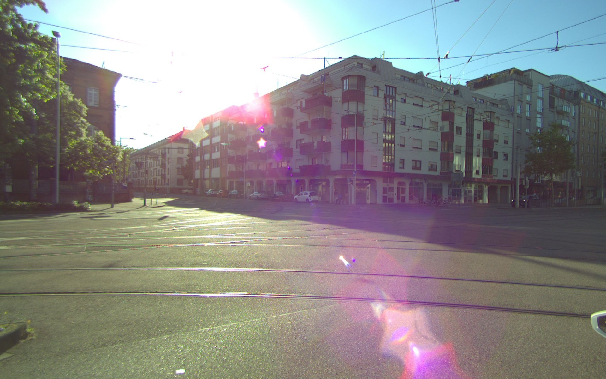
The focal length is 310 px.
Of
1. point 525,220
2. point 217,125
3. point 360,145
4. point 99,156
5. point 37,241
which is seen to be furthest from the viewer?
point 217,125

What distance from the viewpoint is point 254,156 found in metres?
50.8

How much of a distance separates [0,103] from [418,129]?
136 ft

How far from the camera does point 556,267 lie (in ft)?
21.1

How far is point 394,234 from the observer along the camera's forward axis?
34.7ft

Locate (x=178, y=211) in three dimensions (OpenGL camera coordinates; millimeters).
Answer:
(-7031, -1069, -17252)

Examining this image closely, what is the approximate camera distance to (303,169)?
135ft

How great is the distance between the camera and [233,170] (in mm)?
57919

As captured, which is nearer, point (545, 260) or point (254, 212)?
point (545, 260)

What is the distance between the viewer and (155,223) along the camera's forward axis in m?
12.2

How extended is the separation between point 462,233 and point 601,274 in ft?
17.3

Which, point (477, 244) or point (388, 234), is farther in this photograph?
point (388, 234)

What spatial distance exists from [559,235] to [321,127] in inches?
1200

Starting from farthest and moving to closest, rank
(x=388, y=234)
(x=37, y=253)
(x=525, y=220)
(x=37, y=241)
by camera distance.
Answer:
(x=525, y=220) → (x=388, y=234) → (x=37, y=241) → (x=37, y=253)

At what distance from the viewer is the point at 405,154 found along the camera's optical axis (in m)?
41.3

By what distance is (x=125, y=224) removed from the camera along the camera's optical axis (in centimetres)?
1181

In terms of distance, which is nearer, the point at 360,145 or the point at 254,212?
the point at 254,212

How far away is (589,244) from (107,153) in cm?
3104

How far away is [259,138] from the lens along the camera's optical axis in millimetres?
50701

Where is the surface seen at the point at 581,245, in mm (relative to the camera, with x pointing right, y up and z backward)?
(8206, -1534, -9243)

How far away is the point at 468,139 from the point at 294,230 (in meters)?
47.4

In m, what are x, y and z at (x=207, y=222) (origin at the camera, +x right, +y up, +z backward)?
(-4.07, -1.22, -12.97)

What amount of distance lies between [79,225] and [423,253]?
1180 centimetres
